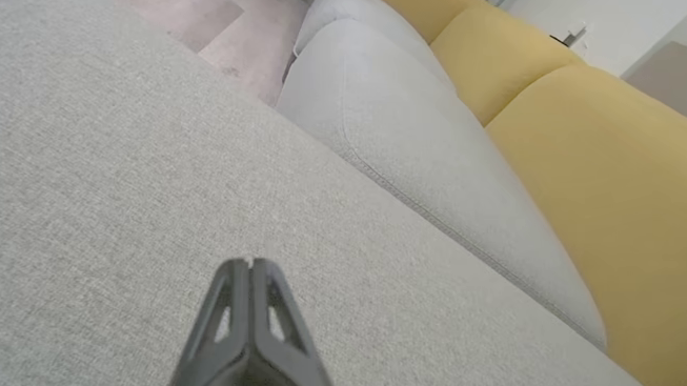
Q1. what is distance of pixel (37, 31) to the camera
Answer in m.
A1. 0.29 meters.

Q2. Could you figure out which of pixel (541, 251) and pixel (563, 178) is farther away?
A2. Pixel (563, 178).

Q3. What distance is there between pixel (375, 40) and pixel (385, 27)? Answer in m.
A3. 0.46 meters.

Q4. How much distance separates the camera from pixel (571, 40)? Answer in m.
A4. 2.38 meters.

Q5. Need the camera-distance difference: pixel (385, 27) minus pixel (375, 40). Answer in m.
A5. 0.43 meters.

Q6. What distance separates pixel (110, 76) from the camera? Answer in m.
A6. 0.31 meters.

